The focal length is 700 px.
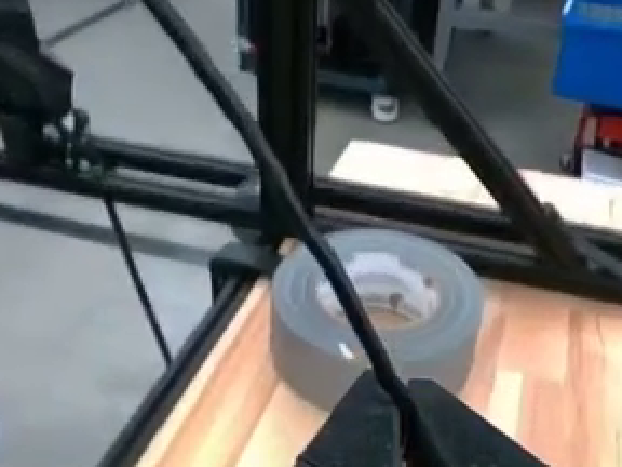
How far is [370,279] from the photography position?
18.85 inches

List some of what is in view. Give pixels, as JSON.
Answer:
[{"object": "wide grey tape roll", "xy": [383, 316]}, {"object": "thin dark wire", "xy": [208, 76]}]

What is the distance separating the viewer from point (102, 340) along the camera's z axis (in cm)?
156.5

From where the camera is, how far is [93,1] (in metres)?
3.501

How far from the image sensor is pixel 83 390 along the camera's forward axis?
1.441m

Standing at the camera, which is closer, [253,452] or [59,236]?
[253,452]

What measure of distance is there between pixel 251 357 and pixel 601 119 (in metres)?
1.756

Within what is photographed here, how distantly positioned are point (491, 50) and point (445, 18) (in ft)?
2.683

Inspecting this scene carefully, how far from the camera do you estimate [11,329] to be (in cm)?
158.9

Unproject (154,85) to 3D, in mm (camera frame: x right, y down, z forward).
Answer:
(-593, -557, 2727)

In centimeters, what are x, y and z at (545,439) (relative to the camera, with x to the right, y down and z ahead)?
(14.0, 12.3, 40.4)

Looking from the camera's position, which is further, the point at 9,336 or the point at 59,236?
the point at 59,236

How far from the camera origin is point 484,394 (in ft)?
1.421

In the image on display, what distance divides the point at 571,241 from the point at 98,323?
1.317 metres

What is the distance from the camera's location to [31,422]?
1.369m

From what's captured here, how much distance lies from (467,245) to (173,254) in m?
1.381

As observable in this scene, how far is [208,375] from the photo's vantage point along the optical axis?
44.6 cm

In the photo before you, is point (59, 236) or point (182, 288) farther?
point (59, 236)
